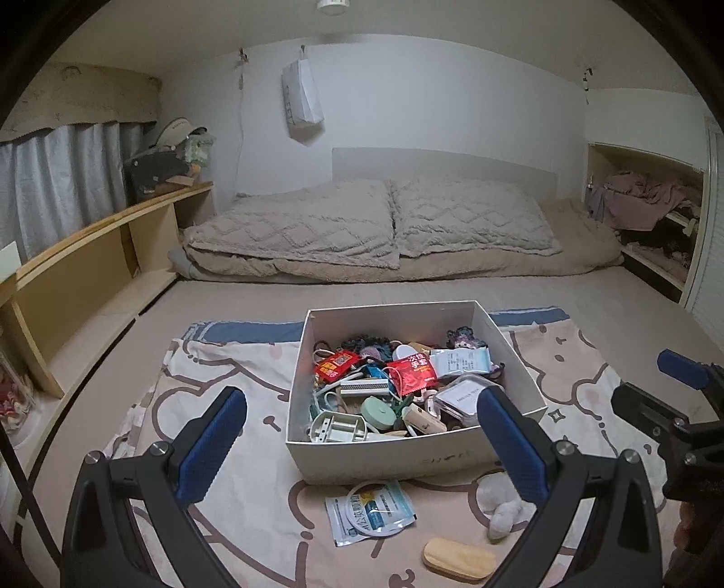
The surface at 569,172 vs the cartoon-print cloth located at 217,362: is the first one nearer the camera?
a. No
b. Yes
a.
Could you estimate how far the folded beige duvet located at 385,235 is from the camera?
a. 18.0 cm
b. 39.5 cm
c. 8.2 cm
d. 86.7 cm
d.
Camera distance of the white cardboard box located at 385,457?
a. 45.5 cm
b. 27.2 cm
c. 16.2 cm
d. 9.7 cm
b.
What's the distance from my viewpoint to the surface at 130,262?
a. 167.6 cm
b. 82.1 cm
b.
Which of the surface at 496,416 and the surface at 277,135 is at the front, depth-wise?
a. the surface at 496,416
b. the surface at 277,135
a.
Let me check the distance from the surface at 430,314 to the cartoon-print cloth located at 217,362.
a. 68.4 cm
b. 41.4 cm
b.
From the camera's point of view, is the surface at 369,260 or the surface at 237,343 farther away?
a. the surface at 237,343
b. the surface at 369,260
b.
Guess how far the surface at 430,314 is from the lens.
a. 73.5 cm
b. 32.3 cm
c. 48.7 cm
c.
